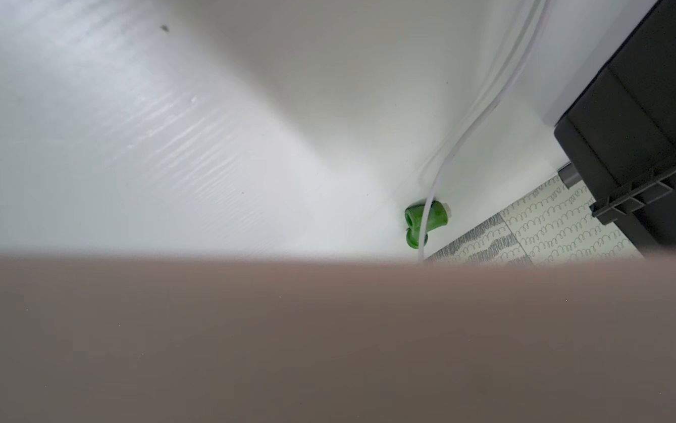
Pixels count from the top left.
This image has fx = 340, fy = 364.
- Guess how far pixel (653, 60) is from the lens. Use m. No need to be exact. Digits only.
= 0.21
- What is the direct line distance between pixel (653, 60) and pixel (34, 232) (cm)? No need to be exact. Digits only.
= 36
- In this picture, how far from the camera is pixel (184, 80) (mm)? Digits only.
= 108
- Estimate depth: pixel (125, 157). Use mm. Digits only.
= 125
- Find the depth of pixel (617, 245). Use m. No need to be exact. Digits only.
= 0.66
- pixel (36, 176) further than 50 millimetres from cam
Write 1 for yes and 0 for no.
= 1
